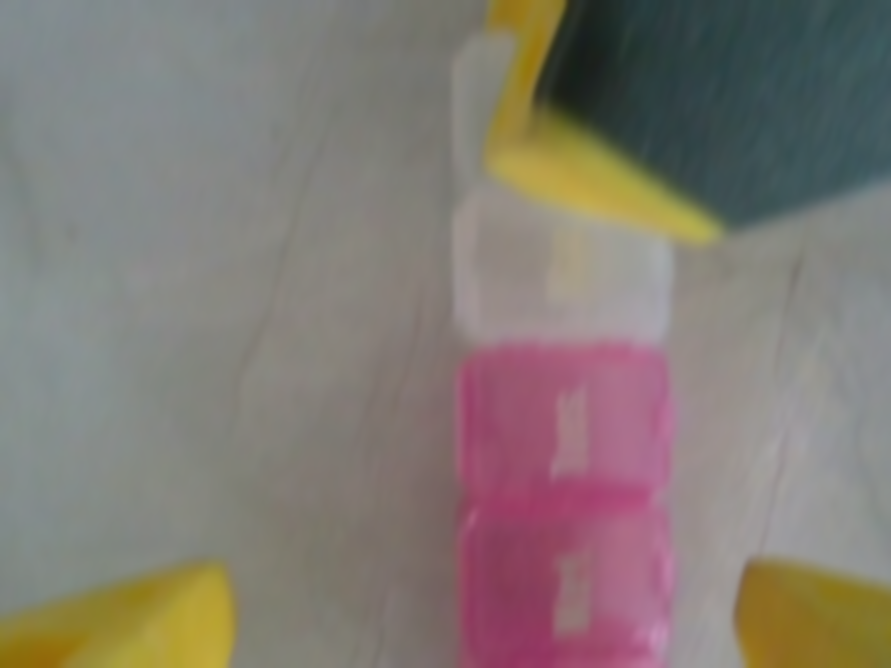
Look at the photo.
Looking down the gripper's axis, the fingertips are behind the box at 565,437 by 2.7 cm.
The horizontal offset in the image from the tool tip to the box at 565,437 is 1.5 cm right.
